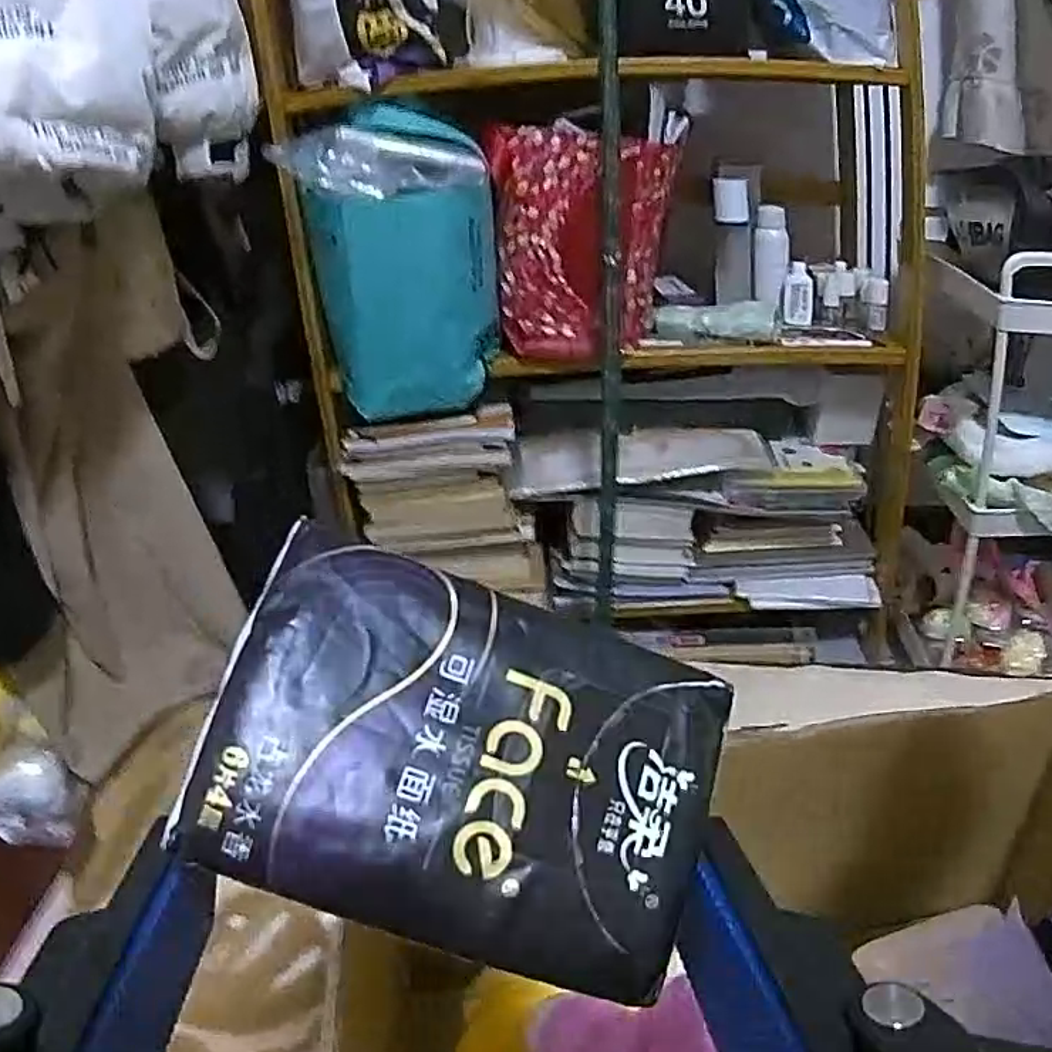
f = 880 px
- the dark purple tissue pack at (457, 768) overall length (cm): 6.1
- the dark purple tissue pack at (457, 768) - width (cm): 4.3
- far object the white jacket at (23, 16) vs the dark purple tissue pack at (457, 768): white jacket
